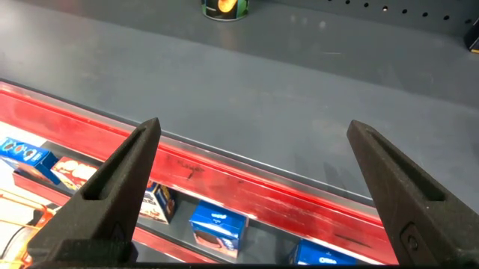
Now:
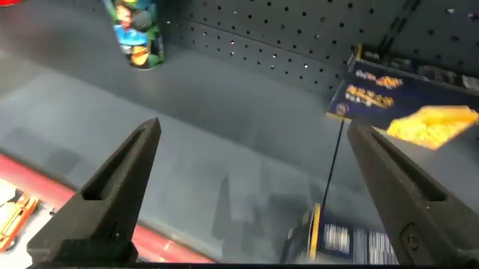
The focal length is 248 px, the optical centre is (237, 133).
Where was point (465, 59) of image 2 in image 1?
out of view
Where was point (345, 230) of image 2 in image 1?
out of view
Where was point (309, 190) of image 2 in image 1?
out of view
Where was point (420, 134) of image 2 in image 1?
out of view
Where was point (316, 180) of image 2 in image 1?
out of view
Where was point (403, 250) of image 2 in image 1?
on the gripper
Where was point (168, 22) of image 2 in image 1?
out of view
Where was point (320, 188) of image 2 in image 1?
out of view
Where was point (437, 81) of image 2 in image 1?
out of view
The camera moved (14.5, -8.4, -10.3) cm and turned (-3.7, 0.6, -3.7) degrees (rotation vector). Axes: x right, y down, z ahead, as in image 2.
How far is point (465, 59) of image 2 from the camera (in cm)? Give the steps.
In image 1: out of view, so can't triangulate
Depth by eye ≈ 32.0 cm
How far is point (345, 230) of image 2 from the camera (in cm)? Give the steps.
In image 1: out of view, so can't triangulate
Depth by eye ≈ 18.9 cm
